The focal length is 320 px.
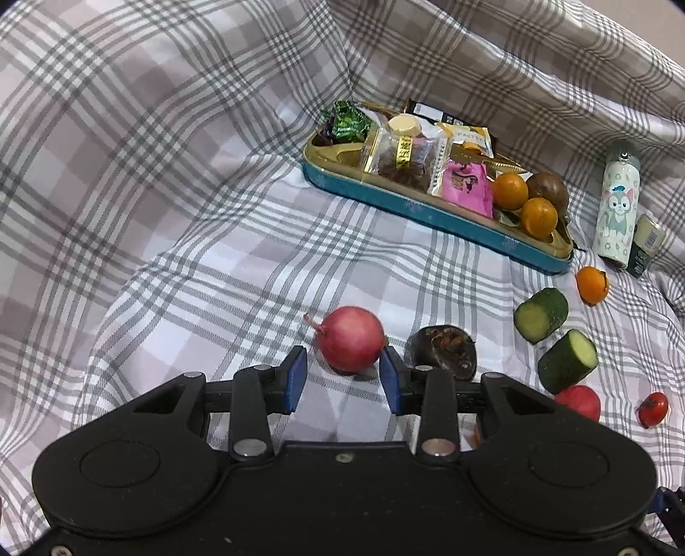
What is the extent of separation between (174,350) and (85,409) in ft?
0.22

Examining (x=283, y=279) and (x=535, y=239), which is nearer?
(x=283, y=279)

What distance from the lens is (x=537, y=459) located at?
0.05m

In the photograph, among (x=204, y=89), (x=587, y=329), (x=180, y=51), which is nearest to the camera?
(x=180, y=51)

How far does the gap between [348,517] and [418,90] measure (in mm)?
474

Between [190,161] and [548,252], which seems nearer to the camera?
[190,161]

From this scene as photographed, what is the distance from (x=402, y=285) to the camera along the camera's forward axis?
9.02 inches

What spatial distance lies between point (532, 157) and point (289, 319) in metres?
0.44

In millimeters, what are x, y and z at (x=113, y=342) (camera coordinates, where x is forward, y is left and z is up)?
(137, 126, -35)

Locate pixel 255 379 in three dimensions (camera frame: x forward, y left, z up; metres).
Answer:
(0.091, 0.028, -0.031)

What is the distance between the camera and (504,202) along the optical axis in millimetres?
273

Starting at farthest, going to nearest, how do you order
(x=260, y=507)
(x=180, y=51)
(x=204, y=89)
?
(x=204, y=89) > (x=180, y=51) > (x=260, y=507)

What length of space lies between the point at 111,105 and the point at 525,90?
449 millimetres

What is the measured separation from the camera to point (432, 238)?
274 millimetres

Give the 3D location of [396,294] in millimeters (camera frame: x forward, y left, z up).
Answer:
(222, -35, -11)

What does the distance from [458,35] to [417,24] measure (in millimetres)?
54

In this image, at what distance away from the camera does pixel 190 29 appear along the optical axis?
0.579 feet

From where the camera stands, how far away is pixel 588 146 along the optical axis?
35.4 cm

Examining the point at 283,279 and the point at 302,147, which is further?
the point at 302,147

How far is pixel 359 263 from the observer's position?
0.23m

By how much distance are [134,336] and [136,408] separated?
0.356 ft

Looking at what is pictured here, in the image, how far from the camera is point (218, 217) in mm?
242

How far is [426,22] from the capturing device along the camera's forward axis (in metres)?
0.29
